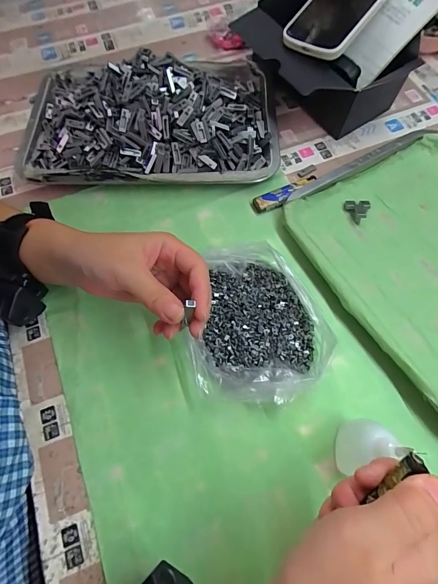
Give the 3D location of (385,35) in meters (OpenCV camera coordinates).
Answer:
(0.192, -0.295, 0.391)

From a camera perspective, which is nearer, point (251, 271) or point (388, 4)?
point (251, 271)

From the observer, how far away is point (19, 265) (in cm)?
30.2

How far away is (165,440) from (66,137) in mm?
350

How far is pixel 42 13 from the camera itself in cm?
55.9

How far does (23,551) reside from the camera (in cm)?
29.6

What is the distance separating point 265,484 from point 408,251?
27.4 cm

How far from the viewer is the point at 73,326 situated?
0.336m

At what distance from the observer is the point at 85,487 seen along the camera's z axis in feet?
0.907

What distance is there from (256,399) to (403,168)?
33.0 cm

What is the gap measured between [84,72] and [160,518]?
55.8 centimetres

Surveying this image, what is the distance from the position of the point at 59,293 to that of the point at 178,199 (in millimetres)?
168

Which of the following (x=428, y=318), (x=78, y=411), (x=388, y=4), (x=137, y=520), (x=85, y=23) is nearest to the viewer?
(x=137, y=520)

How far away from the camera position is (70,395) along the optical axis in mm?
307

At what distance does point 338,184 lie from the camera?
391 mm

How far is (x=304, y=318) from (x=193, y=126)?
0.248 metres

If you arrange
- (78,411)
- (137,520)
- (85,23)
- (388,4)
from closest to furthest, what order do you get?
(137,520) → (78,411) → (388,4) → (85,23)

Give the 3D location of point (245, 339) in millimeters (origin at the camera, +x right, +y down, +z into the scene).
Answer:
(24, 42, 305)

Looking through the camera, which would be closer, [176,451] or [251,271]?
[176,451]

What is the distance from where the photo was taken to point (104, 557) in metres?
0.256

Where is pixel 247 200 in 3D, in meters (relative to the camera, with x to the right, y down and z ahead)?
(0.033, -0.107, 0.398)

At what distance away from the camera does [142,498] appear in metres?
0.273

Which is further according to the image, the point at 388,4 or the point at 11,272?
the point at 388,4
